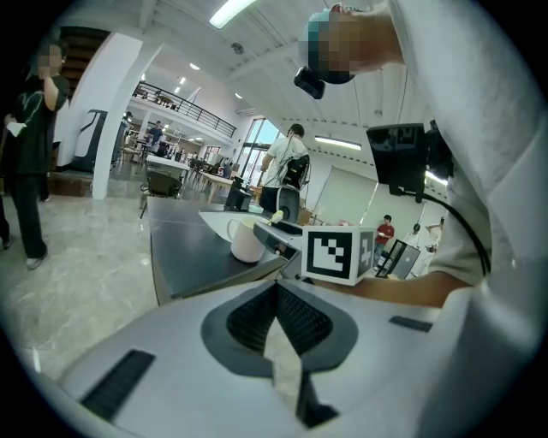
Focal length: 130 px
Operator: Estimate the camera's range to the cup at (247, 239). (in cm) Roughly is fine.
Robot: 31 cm
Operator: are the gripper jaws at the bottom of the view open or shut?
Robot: they're open, with a gap between them.
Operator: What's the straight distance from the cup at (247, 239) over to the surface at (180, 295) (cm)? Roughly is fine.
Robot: 19 cm
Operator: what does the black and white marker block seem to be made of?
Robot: probably plastic
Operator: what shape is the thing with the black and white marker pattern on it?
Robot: roughly a cube
